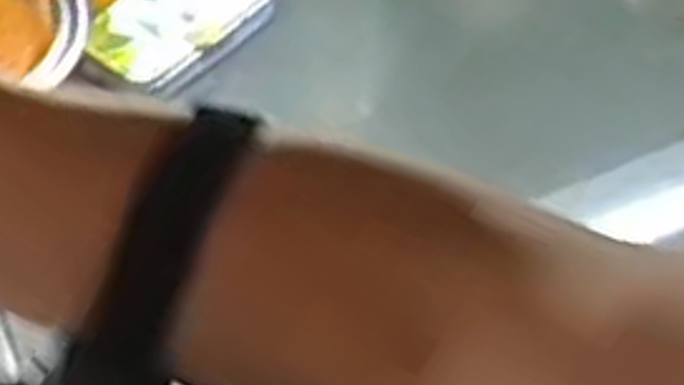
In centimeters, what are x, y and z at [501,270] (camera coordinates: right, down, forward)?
(3.9, 1.9, 40.2)

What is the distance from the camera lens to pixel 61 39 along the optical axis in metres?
0.83

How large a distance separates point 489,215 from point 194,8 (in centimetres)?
52.5

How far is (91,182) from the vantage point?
448 millimetres

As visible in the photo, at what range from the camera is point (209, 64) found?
915 mm

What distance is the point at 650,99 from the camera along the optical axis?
3.142ft

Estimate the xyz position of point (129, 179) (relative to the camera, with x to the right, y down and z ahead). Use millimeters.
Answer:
(-59, -3, 447)

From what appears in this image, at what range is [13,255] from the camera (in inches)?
17.75

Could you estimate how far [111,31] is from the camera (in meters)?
0.92

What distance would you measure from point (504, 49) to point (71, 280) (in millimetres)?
588

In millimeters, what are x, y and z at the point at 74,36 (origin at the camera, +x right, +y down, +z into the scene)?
(-139, -81, 841)

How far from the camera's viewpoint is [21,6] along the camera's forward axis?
33.58 inches

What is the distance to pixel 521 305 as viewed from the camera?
1.295 feet

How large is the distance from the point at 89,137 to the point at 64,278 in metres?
0.04

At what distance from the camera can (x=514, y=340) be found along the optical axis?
39.3 centimetres

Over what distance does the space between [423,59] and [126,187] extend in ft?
1.89
